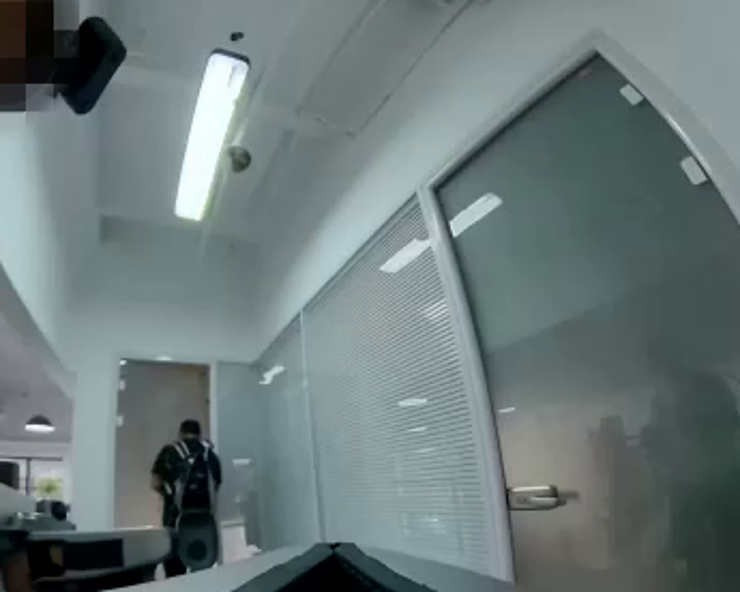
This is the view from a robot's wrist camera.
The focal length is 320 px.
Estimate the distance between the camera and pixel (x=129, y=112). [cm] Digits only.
188
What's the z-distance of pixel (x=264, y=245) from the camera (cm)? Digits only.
312
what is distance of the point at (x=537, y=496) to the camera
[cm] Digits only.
78
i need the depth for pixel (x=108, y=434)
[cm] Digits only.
195
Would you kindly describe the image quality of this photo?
Slightly blurry, with muted colours.
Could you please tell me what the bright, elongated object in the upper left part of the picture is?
It is a ceiling light that is switched on.
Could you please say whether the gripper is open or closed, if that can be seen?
It isn't clear from this photo, as no gripper jaws can be plainly made out.
